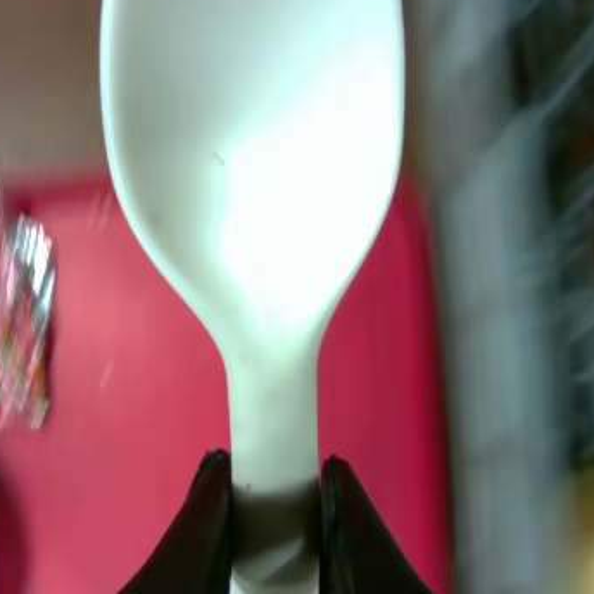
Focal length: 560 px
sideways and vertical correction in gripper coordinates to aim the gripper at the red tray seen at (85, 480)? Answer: Left: 0.098 meters; down: 0.141 meters.
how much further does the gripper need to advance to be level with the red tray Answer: Approximately 0.146 meters.
